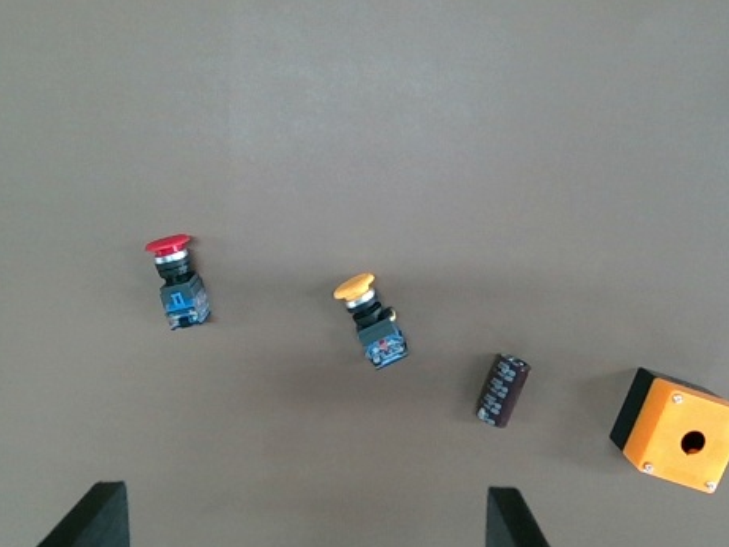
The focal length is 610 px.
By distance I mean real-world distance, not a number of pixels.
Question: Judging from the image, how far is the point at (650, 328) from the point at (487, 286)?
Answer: 16cm

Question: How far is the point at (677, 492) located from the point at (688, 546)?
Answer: 6cm

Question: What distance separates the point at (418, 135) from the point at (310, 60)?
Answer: 11cm

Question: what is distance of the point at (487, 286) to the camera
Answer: 56cm

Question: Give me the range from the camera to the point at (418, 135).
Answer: 53cm

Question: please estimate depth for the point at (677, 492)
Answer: 59cm

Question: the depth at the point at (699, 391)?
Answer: 54cm

